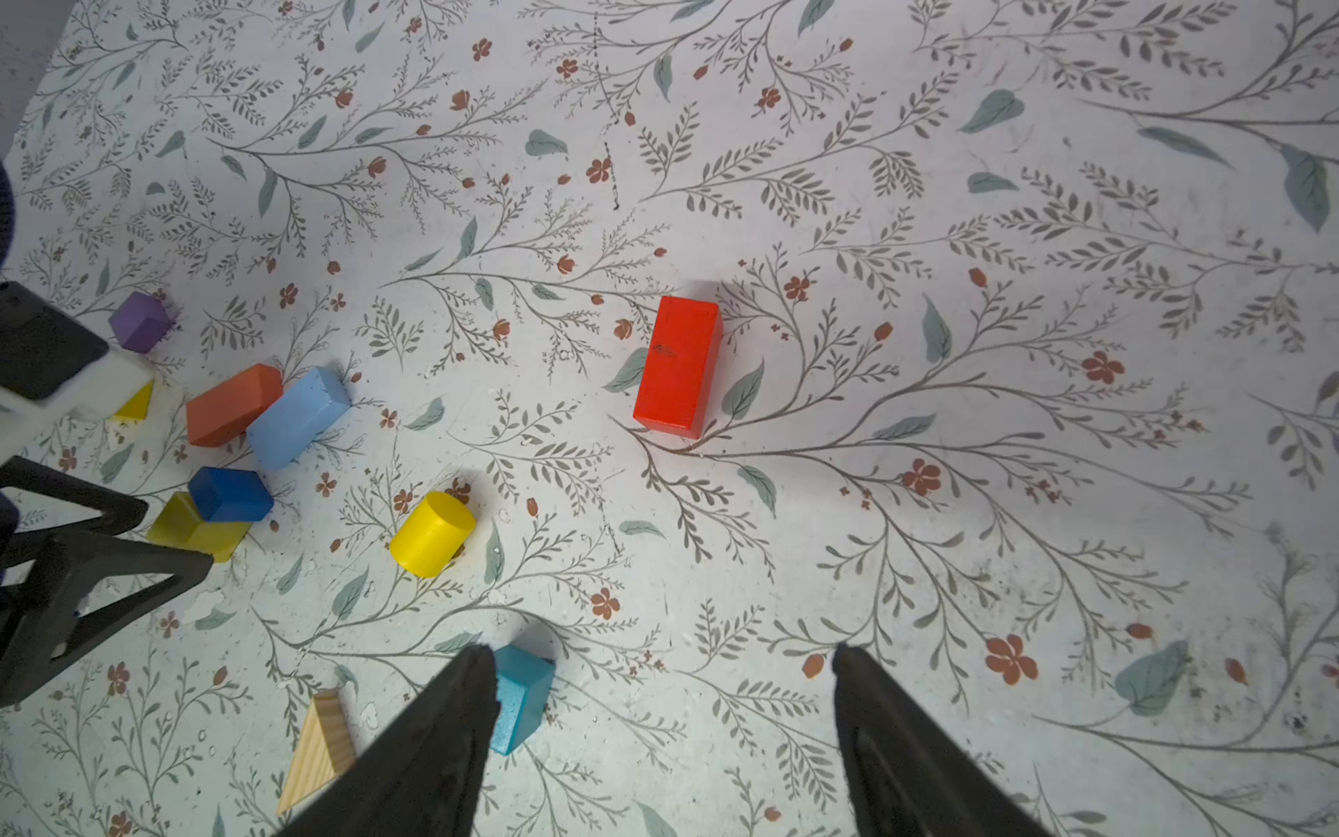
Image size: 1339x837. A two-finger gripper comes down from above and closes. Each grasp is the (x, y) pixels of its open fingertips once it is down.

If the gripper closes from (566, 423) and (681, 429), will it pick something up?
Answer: No

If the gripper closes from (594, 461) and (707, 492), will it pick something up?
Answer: No

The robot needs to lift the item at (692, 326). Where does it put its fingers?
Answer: [[639, 366], [734, 384]]

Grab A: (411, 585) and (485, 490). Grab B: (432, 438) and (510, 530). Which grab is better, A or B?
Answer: A

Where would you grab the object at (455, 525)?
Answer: [[409, 489], [490, 583]]

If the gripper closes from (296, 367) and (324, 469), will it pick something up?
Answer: Yes

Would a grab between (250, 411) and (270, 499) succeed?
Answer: No

